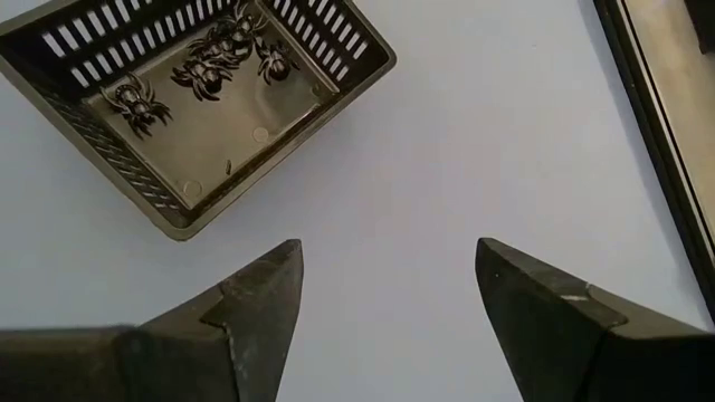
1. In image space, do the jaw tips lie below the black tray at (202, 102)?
Yes.
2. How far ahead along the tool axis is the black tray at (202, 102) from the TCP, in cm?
Still 13.1 centimeters.
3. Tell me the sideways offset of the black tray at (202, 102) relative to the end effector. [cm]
I'd say 10.3 centimeters to the left.
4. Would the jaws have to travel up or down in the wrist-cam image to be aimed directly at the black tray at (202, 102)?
Up, toward the black tray at (202, 102).
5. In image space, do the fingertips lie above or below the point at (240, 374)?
In the shot, the fingertips are above the point at (240, 374).
